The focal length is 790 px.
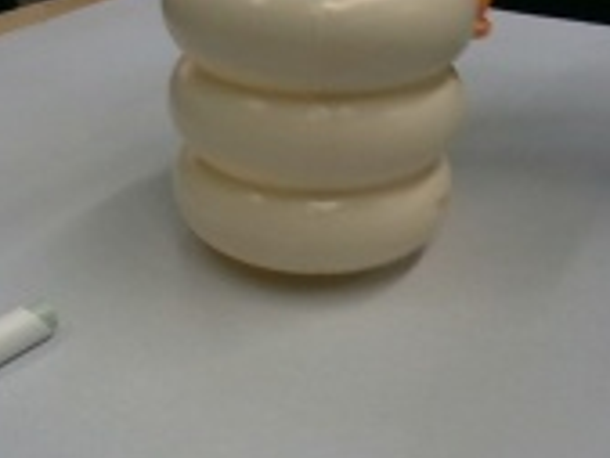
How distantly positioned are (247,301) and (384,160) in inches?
2.75

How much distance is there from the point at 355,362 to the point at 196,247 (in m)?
0.090

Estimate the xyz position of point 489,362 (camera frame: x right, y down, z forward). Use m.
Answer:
(0.059, 0.043, 0.251)

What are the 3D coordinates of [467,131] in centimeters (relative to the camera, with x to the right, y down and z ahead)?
(8.4, -5.0, 41.4)

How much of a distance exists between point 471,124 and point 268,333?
0.685ft

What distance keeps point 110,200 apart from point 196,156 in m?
0.080

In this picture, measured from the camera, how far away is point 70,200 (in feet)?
1.110

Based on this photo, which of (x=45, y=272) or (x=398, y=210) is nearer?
(x=398, y=210)

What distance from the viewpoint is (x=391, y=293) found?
283mm

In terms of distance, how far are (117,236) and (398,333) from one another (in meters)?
0.122

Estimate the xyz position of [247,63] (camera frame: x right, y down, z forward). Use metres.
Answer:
(-0.017, -0.049, 0.236)

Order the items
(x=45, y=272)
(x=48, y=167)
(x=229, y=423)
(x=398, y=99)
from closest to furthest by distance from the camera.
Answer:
(x=229, y=423)
(x=398, y=99)
(x=45, y=272)
(x=48, y=167)

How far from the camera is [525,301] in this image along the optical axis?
0.924 feet

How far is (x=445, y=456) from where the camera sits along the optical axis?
214mm

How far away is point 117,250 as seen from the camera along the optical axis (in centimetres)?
30.2

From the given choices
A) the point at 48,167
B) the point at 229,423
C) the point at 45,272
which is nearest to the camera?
the point at 229,423

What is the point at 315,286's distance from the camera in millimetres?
285

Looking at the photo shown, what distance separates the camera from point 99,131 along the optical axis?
1.320ft

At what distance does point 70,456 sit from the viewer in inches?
8.23

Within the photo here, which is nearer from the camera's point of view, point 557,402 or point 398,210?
point 557,402

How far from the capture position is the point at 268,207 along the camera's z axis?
0.259 metres

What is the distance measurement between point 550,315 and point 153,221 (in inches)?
6.29

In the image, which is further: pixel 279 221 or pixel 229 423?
pixel 279 221
